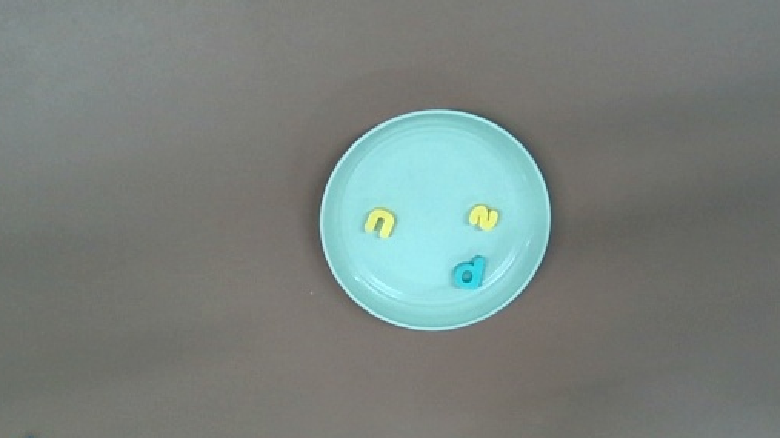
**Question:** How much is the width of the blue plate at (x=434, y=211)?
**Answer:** 7.8 inches

